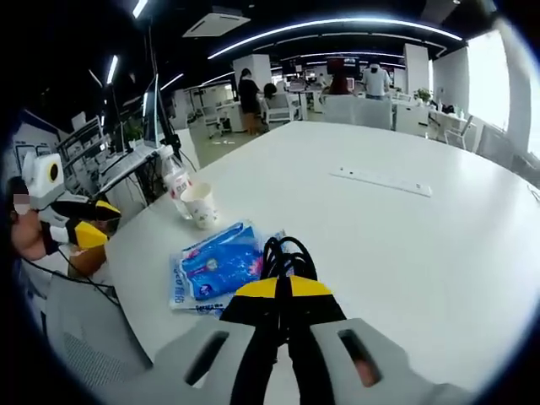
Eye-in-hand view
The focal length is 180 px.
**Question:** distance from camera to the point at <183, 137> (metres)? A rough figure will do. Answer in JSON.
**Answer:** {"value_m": 1.75}

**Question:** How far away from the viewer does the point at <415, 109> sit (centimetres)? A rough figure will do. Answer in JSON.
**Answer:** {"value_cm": 206}

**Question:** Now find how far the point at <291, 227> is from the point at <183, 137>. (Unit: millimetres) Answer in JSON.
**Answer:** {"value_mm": 1941}

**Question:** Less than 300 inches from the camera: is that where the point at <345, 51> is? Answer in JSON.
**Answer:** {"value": true}

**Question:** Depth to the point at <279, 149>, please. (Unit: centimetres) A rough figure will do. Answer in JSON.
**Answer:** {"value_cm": 68}

